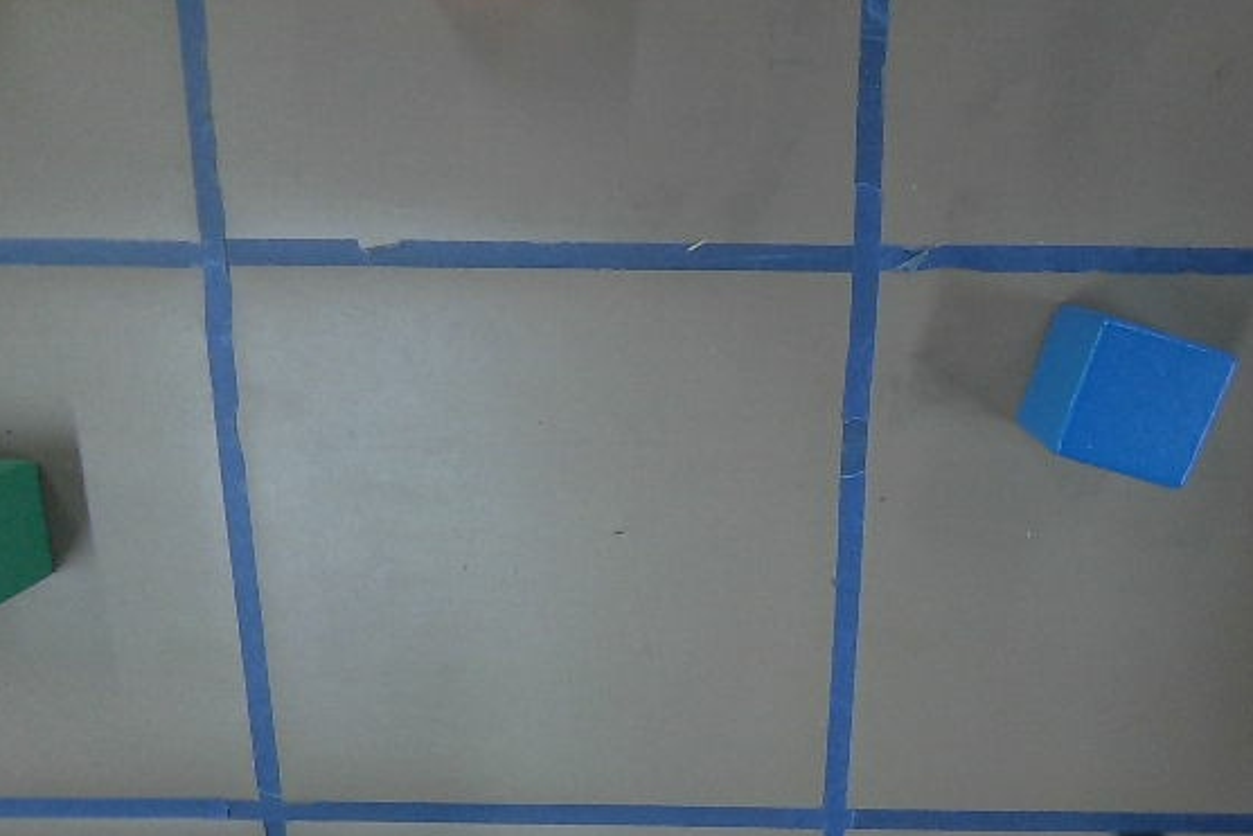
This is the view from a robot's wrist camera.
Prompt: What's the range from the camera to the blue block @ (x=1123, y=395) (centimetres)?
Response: 35.3

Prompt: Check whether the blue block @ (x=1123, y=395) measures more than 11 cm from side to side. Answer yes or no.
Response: no

